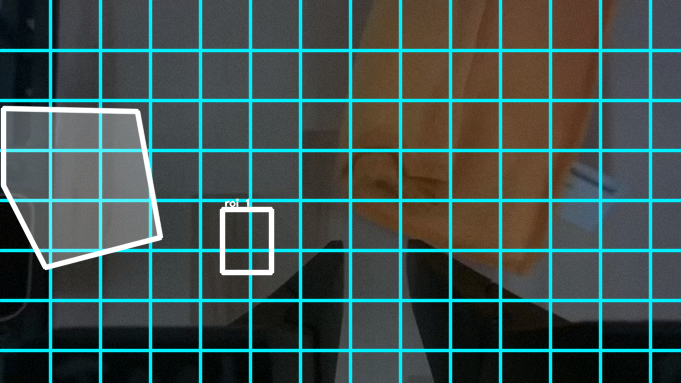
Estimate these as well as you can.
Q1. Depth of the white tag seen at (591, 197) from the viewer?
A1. 14.3 cm or so.

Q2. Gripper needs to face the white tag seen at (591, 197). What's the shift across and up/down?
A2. Just 9.4 cm to the right and 0.4 cm up.

